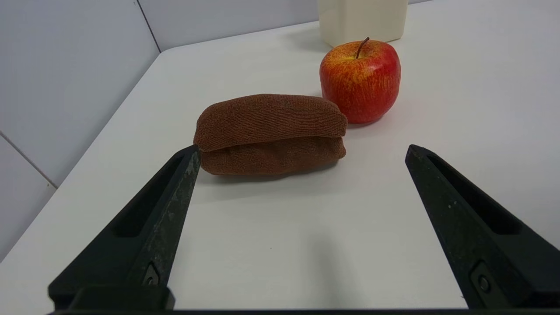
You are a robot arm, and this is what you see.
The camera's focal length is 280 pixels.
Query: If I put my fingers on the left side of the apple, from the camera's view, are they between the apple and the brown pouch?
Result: Yes
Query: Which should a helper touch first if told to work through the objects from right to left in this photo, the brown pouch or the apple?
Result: The apple
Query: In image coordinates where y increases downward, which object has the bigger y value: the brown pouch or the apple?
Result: The brown pouch
